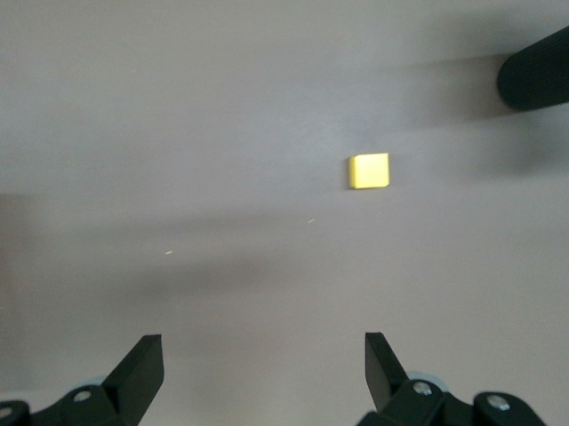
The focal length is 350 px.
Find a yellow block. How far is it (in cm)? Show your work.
Pixel: (368, 168)
Endpoints: (368, 154), (370, 187)
Size in the image = sqrt((370 - 368)**2 + (187 - 154)**2) = 33 px
True size ~ 5.1 cm
Distance = focal length * true size / size in the image = 350 * 5.1 / 33 = 54.1 cm
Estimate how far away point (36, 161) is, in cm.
56.3
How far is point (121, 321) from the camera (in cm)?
59.8
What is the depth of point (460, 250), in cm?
58.8
